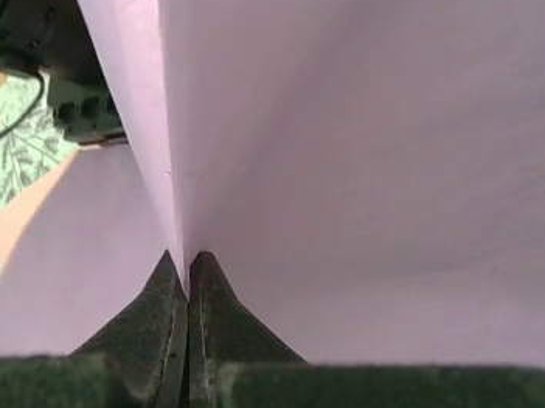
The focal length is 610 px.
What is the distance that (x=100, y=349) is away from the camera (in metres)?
0.083

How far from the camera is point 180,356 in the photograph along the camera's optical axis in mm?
84

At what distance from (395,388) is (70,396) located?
18 mm

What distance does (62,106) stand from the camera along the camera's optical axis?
280mm

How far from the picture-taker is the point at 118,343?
0.283 ft

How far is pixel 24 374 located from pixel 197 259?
10.1 centimetres

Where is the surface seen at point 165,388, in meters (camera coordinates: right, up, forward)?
(-0.012, -0.021, 0.067)

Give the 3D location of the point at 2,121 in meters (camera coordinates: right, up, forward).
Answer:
(-0.216, 0.066, 0.464)

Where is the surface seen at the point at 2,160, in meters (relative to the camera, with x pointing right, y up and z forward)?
(-0.208, 0.033, 0.449)

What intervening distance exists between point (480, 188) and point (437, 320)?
0.056 metres

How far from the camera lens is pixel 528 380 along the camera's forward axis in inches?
1.42

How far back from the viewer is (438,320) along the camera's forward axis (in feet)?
0.800

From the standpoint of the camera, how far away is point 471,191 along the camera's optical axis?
0.255 m

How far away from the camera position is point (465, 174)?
0.839 feet

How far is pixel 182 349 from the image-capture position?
8.6 centimetres
